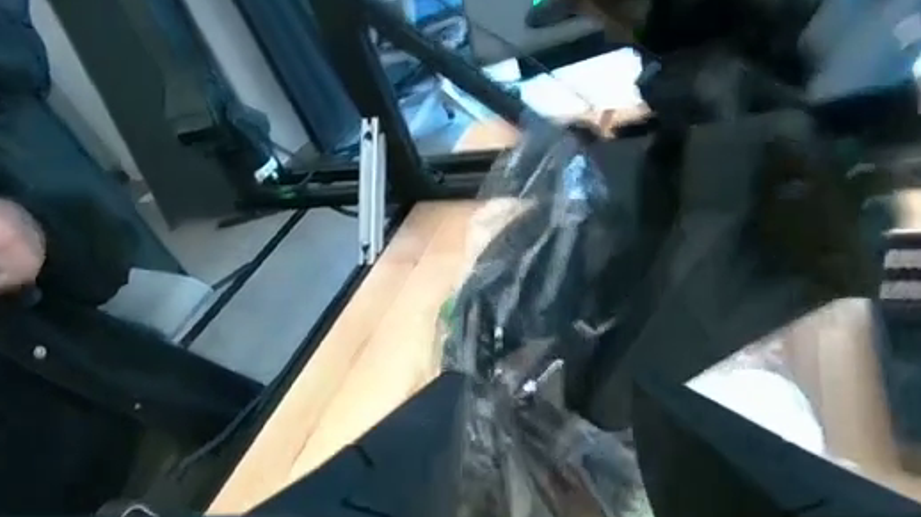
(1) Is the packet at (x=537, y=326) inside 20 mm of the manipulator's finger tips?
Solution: nope
